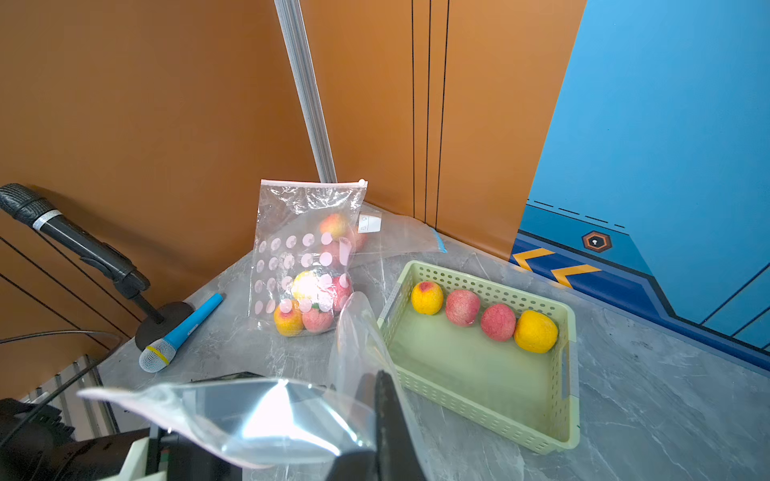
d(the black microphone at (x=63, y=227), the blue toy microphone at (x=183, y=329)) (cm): 25.5
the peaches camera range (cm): 49.7
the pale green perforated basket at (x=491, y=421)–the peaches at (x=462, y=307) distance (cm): 16.7
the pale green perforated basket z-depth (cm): 38.3
